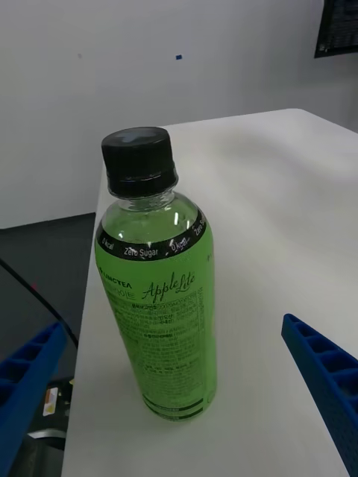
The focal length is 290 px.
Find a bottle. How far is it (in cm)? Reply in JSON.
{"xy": [158, 283], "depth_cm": 13.2}
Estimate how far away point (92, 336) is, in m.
0.283
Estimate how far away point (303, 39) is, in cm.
154.5
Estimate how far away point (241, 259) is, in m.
0.363
